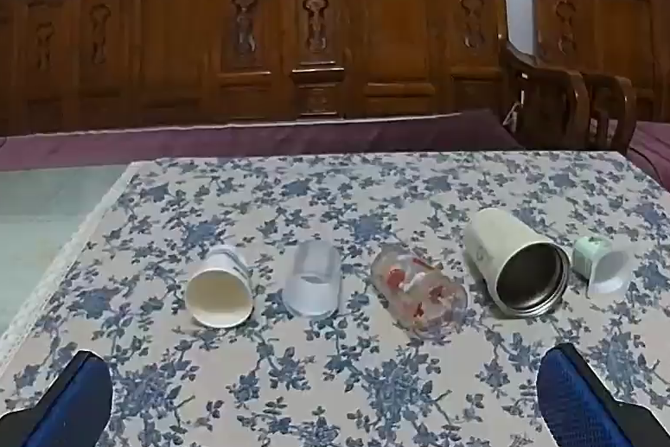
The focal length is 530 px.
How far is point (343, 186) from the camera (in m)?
0.87
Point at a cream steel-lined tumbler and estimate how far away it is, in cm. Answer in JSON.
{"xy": [515, 263], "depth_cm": 54.2}
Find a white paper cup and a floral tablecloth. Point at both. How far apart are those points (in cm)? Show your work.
White paper cup: at (221, 290), depth ≈ 53.7 cm
Floral tablecloth: at (328, 437), depth ≈ 41.1 cm
Gap in the image plane ≈ 15.1 cm
Depth gap = 53.7 - 41.1 = 12.6 cm
Straight-line distance = √(gap in the image plane² + depth gap²) = √(15.1² + 12.6²) = 19.7 cm
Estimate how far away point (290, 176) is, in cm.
91.1
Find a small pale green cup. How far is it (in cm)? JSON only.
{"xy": [602, 265], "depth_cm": 55.9}
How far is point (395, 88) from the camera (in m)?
1.60
